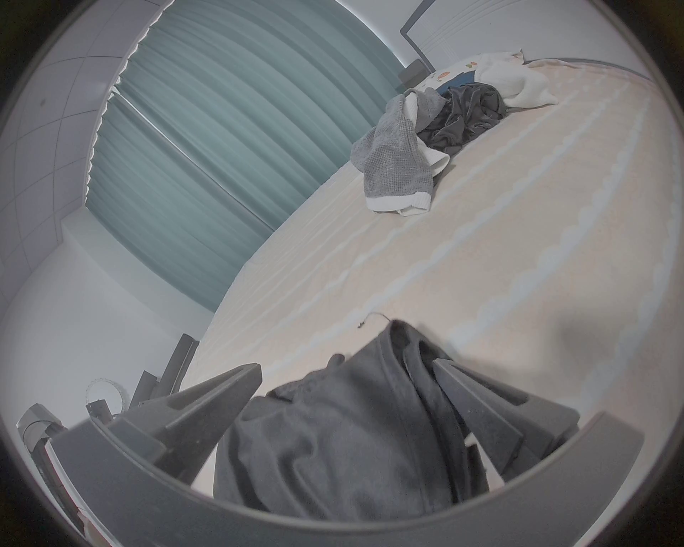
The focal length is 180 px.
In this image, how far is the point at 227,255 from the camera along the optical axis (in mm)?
1746

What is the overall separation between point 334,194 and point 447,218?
1.725 ft

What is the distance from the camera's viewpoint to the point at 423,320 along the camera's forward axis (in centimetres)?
13.6

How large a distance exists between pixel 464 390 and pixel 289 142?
5.217 feet

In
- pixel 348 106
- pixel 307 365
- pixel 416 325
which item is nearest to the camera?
pixel 416 325

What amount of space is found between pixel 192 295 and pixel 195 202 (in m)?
1.322

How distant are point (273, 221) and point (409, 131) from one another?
5.161 ft

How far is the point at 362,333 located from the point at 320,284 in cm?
13.4

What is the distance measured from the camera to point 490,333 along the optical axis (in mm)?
95

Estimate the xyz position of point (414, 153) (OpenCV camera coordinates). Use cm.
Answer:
(9.6, -15.8, 20.8)

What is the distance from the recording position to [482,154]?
0.196 m

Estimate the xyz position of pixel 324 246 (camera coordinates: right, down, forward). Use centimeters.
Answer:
(-3.5, -5.5, 37.6)

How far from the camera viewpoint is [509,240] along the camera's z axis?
0.116 meters

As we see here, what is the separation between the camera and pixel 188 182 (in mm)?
1247

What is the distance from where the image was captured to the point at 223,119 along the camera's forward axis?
100.0 cm

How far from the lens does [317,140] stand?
1.193m

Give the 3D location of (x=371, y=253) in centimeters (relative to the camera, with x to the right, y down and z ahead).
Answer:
(3.9, -2.7, 24.3)

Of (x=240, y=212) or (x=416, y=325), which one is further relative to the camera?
(x=240, y=212)

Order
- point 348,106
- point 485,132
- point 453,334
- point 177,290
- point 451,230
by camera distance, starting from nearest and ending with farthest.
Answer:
point 453,334, point 451,230, point 485,132, point 348,106, point 177,290

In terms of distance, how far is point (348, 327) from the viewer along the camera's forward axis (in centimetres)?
19.0

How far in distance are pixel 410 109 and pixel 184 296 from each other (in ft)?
9.412

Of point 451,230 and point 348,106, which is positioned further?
point 348,106

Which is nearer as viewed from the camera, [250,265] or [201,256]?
[250,265]
